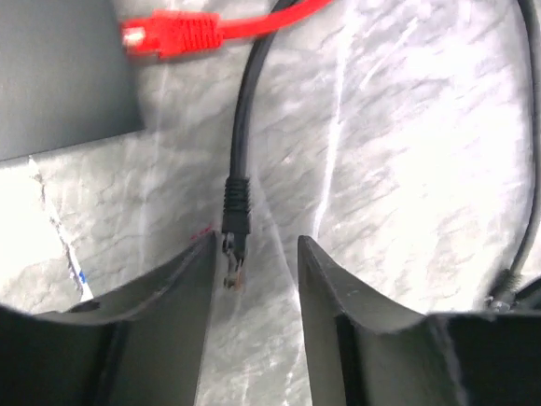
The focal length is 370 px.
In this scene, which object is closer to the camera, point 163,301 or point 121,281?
point 163,301

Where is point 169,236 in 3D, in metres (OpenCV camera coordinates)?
(-0.040, 0.013, 0.145)

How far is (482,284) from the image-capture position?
243mm

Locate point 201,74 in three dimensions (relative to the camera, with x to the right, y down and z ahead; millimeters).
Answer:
(-26, -49, 138)

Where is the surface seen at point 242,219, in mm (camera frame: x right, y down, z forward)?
(-11, 7, 149)

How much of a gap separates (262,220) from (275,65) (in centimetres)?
6.6

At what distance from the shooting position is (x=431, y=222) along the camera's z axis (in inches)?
8.23

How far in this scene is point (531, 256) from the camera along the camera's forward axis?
0.863ft

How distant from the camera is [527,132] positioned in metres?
0.232

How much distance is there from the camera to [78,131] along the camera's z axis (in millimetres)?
105

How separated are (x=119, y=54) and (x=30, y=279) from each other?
8.4cm

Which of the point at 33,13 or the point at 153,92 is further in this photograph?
the point at 153,92

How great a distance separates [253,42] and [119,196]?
0.259ft

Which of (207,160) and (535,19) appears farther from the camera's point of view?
(535,19)

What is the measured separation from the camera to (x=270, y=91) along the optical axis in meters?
0.151

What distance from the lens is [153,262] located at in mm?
145

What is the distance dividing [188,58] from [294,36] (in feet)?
0.151

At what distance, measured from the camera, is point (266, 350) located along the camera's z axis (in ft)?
0.581

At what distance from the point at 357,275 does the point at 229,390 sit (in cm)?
8.5

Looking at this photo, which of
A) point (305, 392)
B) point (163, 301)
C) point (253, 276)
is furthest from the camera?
point (305, 392)

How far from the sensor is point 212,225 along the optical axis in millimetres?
152

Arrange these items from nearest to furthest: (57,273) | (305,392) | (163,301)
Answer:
(163,301)
(57,273)
(305,392)

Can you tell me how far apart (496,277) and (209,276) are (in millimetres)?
215
